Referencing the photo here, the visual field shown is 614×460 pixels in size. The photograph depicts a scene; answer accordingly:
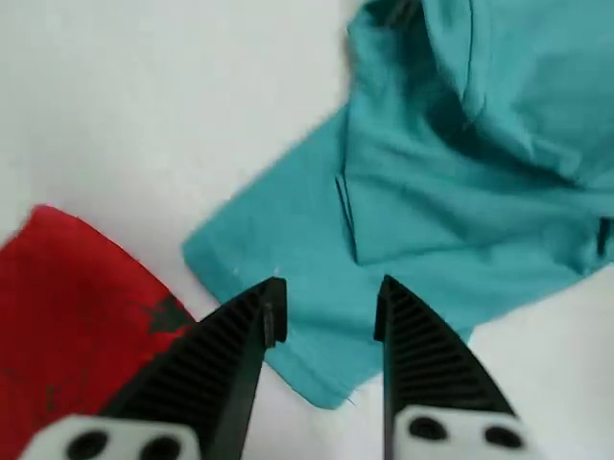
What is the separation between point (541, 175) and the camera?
0.661 ft

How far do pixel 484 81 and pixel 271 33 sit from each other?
103 mm

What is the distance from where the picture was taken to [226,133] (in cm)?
23.2

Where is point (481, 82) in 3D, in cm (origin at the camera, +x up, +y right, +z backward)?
(6.2, 8.1, -19.2)

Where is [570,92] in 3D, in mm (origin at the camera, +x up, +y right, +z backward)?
(57, 119, -190)

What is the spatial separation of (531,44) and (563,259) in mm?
99

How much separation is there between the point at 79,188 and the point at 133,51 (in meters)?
0.083

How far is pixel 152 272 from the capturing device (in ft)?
0.833

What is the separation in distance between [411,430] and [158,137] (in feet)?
0.678

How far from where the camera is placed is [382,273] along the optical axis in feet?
0.749

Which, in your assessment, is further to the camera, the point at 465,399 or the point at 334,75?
the point at 334,75

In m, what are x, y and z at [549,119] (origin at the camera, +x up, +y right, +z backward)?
(0.047, 0.112, -0.195)

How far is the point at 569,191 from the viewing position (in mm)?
198

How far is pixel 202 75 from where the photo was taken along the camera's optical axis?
229mm

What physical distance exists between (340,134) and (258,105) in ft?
0.148

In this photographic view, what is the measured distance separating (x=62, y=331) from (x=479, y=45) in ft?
0.868

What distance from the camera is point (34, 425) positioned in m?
0.256

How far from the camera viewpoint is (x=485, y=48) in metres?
0.192

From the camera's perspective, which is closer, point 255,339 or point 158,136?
point 255,339

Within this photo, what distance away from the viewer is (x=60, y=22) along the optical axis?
0.239 metres
